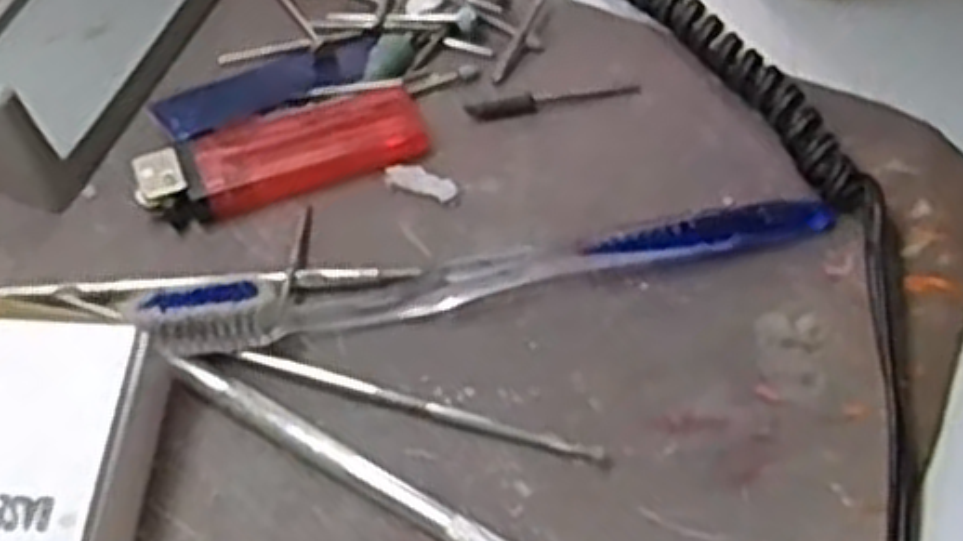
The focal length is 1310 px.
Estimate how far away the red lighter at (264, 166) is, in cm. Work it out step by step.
Endpoints: (137, 201), (422, 114)
Actual size ≈ 8.5 cm
Apparent size = √((422 - 137)² + (201 - 114)²) = 298 px
Distance from the camera = focal length × actual size / apparent size = 1310 × 8.5 / 298 = 37.4 cm
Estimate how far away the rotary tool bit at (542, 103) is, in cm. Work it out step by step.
Endpoints: (467, 115), (635, 84)
Actual size ≈ 5.1 cm
Apparent size = √((635 - 467)² + (115 - 84)²) = 171 px
Distance from the camera = focal length × actual size / apparent size = 1310 × 5.1 / 171 = 39.1 cm
